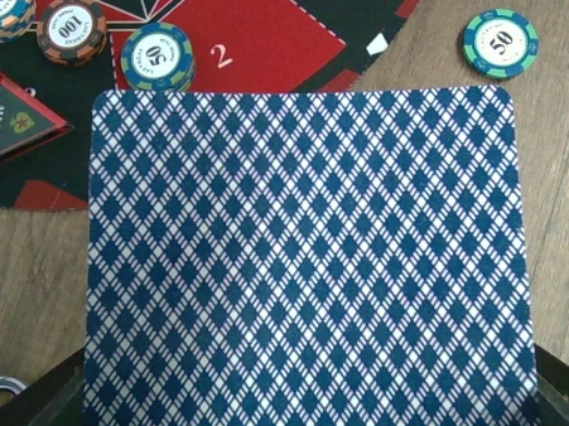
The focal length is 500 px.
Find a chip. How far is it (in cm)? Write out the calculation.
Pixel: (500, 39)
Opposite edges: (475, 17), (526, 68)
Apparent size = sqrt((526 - 475)^2 + (68 - 17)^2) = 72 px
Real size: about 3.9 cm
Depth = focal length * real size / apparent size = 500 * 3.9 / 72 = 27.1 cm
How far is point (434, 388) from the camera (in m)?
0.066
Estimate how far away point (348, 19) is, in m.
0.281
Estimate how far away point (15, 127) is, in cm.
27.7
